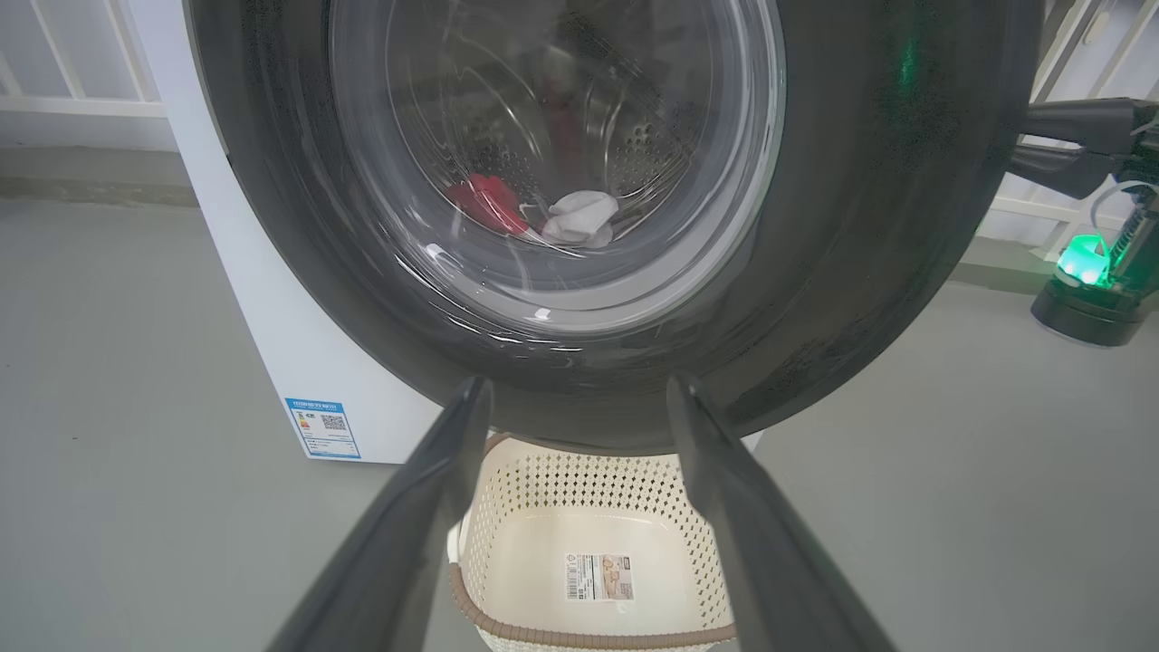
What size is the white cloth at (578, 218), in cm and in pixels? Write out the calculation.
Actual span ≈ 6.3 cm
Endpoints: (576, 245), (582, 190)
Apparent span = √((582 - 576)² + (245 - 190)²) = 55 px
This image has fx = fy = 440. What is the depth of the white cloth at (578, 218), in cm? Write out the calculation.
Depth = focal length × actual span / apparent span = 440 × 6.3 / 55 = 50.4 cm
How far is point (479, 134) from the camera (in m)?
0.444
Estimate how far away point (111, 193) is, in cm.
115.8
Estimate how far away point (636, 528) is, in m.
0.600
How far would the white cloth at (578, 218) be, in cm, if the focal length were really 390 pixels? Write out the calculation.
Depth = focal length × actual span / apparent span = 390 × 6.3 / 55 = 44.7 cm
